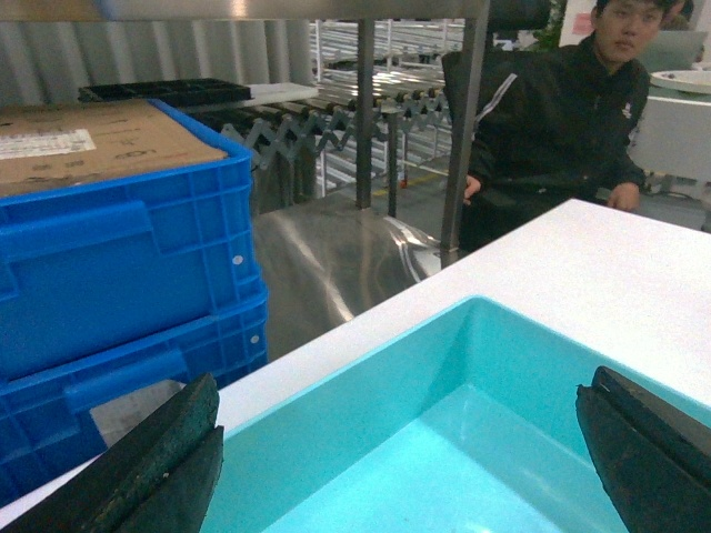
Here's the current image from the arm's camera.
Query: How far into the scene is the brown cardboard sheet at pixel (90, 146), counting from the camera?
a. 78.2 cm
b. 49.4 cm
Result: b
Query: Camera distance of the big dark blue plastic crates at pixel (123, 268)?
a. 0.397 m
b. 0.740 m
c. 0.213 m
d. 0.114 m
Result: a
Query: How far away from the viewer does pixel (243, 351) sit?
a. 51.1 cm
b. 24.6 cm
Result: a
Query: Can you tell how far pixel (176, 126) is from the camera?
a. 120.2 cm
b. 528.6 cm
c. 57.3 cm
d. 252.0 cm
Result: c
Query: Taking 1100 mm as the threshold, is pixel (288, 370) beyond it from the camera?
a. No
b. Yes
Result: a
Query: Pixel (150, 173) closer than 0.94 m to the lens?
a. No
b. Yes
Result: b
